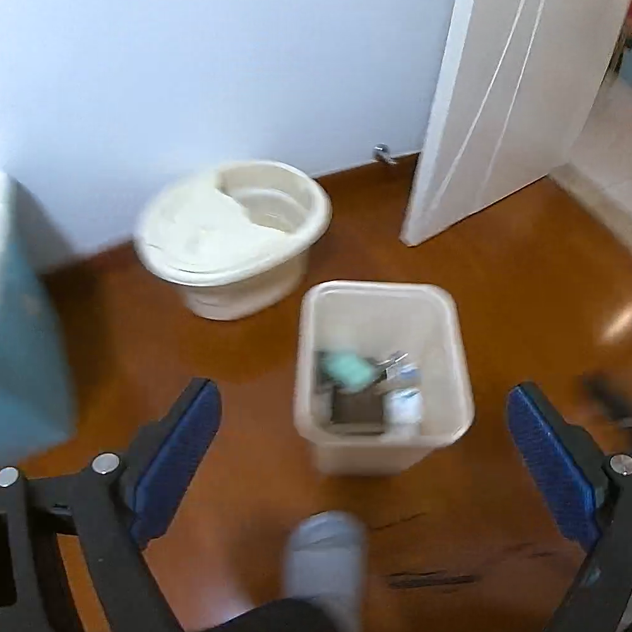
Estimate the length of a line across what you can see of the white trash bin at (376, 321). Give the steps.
Real size ≈ 22.0 cm
Opposite edges: (296, 376), (468, 381)
Apparent size = √((468 - 296)² + (381 - 376)²) = 172 px
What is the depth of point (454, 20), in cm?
58.8
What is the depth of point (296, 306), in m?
0.85
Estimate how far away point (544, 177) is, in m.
1.33
